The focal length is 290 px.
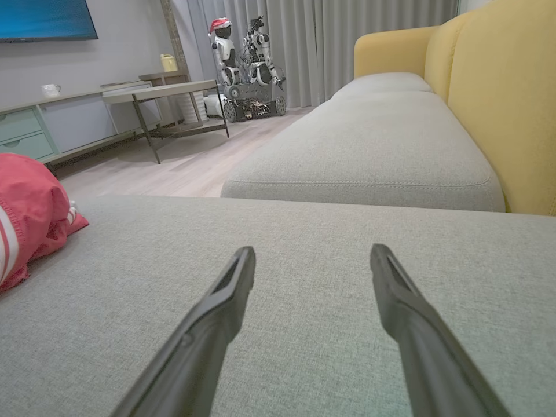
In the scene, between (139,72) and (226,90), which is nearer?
(139,72)

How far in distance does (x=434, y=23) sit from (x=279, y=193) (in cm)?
332.5

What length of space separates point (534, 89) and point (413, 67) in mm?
2232

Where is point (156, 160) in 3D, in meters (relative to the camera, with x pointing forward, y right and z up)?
(2.184, -0.868, 0.338)

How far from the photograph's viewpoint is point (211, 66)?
3.783 m

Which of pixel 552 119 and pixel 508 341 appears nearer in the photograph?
pixel 508 341

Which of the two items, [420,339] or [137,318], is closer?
[420,339]

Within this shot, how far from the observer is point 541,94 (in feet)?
1.298

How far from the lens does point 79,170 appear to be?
7.443 ft

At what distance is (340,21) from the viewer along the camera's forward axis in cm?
316.1

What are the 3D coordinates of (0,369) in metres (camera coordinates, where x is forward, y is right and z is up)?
(0.198, -0.192, -0.111)

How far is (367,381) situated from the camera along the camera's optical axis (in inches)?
5.55

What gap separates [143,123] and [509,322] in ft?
7.705

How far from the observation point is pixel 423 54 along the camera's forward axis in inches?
87.87

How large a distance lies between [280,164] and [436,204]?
0.312 m

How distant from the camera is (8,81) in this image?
2.063 m

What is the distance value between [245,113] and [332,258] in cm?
324.7

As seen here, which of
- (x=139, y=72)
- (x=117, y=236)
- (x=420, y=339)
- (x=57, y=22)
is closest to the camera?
(x=420, y=339)

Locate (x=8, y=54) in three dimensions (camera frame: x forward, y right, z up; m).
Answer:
(2.054, -1.781, 1.017)

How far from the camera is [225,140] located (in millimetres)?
2523

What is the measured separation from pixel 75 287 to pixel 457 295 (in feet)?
1.053

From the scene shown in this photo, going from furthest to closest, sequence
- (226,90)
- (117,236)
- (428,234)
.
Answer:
(226,90) → (117,236) → (428,234)

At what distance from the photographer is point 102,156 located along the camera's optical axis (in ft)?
8.375
